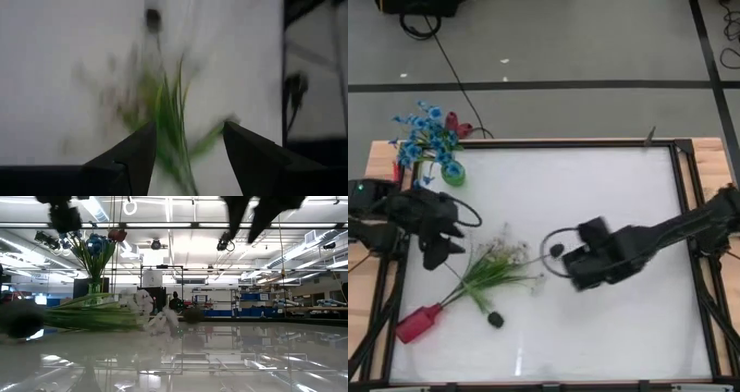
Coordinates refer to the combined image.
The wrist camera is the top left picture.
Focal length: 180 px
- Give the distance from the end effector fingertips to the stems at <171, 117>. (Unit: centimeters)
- 22.2 cm
